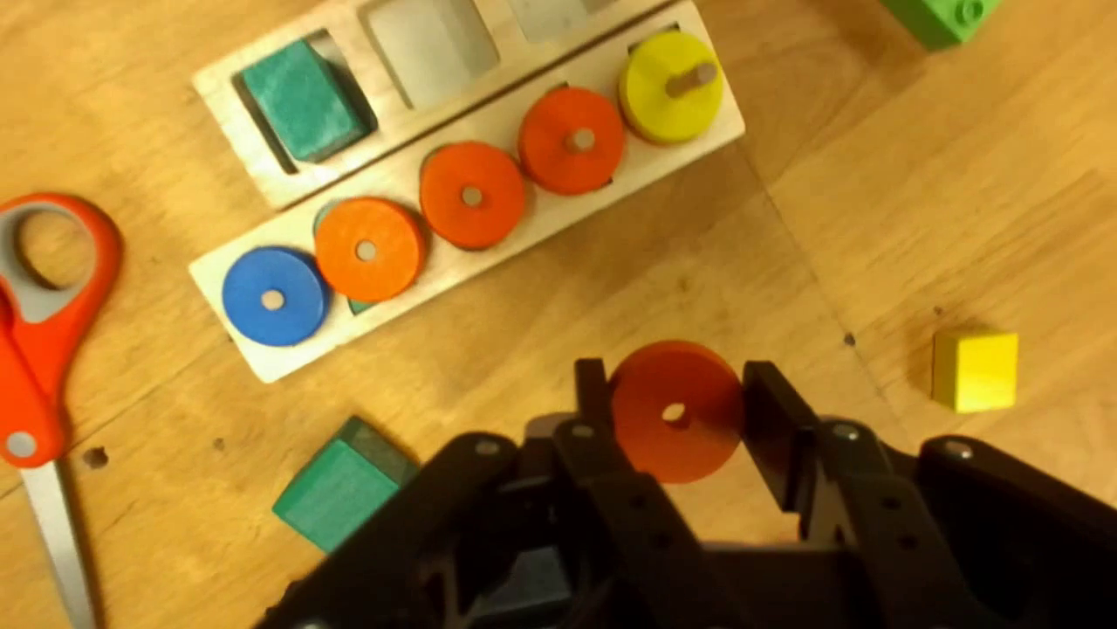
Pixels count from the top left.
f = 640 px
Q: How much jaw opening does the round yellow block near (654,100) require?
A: 3.7 cm
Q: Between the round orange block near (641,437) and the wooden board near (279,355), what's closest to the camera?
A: Pretty sure it's the round orange block.
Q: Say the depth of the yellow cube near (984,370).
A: I'd estimate 26.9 cm.
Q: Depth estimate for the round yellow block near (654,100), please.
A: The depth is 22.3 cm.
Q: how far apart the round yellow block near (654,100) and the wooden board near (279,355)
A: Close to 16.8 cm.
